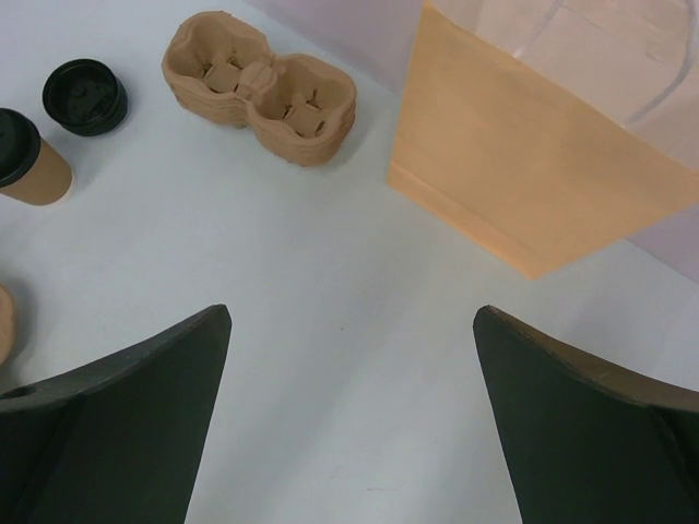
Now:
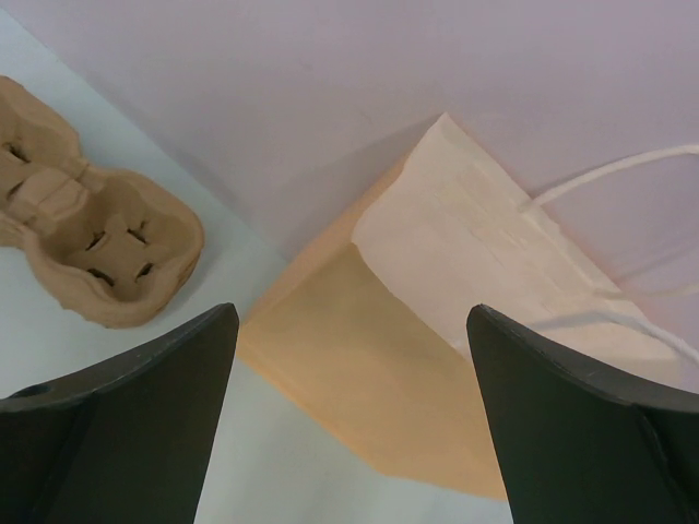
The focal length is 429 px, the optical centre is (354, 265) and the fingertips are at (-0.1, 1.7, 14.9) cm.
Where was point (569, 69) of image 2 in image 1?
out of view
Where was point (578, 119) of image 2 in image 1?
out of view
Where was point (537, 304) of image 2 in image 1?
[642, 54]
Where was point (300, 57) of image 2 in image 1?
out of view
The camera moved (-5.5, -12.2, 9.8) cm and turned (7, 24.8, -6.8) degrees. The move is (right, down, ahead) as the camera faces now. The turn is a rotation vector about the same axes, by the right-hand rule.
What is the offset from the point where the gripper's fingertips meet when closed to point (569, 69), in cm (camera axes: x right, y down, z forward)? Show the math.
Same point in image 1: out of view, so can't triangulate
Depth by eye ≈ 20.5 cm
Right of the camera ≈ 10.4 cm
Down from the camera ≈ -9.5 cm
Offset = (right, down, depth) - fingertips = (10.4, -9.5, 20.5) - (-0.1, 1.7, 14.9) = (10.5, -11.2, 5.6) cm
Is that point where the fingertips would close? no
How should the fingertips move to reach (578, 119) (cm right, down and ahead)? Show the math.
Same point in image 1: out of view, so can't triangulate
Depth by eye ≈ 21.8 cm
Right of the camera = (x - centre x) · depth / focal length = (578 - 354) · 21.8 / 429 = 11.4 cm
Down from the camera = (y - centre y) · depth / focal length = (119 - 265) · 21.8 / 429 = -7.4 cm
Offset = (right, down, depth) - fingertips = (11.4, -7.4, 21.8) - (-0.1, 1.7, 14.9) = (11.5, -9.1, 6.9) cm
Is that point where the fingertips would close? no
